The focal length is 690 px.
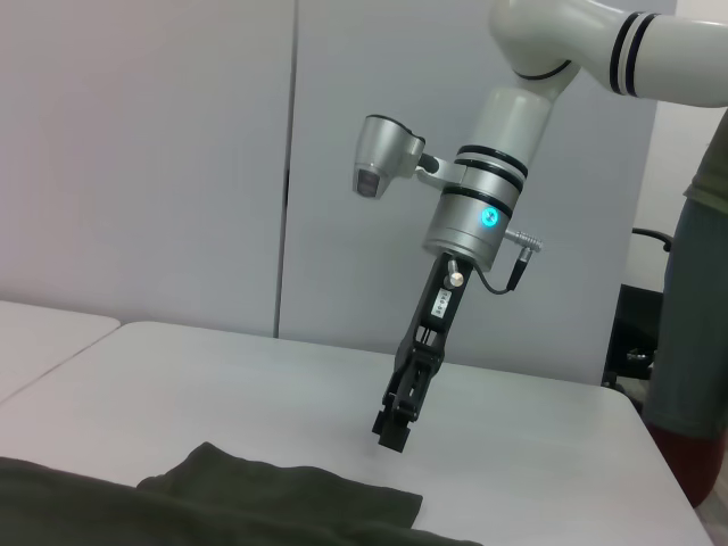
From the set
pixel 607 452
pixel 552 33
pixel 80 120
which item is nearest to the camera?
pixel 552 33

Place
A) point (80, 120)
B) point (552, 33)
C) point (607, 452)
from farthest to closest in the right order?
point (80, 120)
point (607, 452)
point (552, 33)

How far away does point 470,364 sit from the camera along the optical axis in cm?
81.8

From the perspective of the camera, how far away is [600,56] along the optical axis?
0.476 metres

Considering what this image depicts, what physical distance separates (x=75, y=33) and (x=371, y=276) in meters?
0.422

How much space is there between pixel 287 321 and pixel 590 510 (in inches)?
16.32

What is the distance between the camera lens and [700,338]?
0.919m

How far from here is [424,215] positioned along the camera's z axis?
30.77 inches

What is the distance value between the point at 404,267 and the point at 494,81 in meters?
0.225

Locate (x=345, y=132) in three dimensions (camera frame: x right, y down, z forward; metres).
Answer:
(-0.012, -0.160, 0.767)

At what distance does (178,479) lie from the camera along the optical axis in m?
0.516

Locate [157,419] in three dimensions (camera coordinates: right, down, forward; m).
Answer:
(-0.174, 0.124, 0.609)

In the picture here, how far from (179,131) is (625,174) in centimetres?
49.2

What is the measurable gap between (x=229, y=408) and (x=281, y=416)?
49 mm

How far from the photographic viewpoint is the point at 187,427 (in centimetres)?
59.8

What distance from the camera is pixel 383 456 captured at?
0.582 metres

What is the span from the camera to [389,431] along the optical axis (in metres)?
0.498

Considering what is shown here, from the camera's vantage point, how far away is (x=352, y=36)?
0.739 meters

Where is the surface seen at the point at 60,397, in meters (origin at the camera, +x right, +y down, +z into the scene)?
(-0.266, 0.109, 0.629)

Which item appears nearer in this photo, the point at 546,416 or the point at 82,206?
the point at 546,416

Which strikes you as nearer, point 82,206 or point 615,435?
point 615,435

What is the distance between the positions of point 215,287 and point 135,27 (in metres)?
0.300

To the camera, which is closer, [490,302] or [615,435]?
[615,435]
